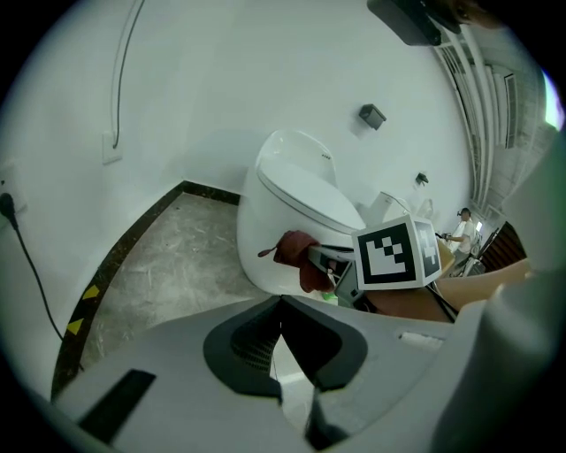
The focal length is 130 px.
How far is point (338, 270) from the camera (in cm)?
17.5
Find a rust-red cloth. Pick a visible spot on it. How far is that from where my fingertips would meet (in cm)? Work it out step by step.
Where the fingertips would meet: at (290, 289), depth: about 11.0 cm
Rust-red cloth: at (294, 246), depth: about 25.8 cm
Ahead = object depth - fingertip depth = 25.8 - 11.0 = 14.8 cm
Right of the fingertips: about 1.6 cm
Down from the fingertips: about -1.7 cm
Distance = sqrt(ahead^2 + right^2 + down^2) = sqrt(14.8^2 + 1.6^2 + (-1.7)^2) = 15.0 cm
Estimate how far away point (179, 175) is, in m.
0.755
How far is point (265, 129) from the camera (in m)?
0.753
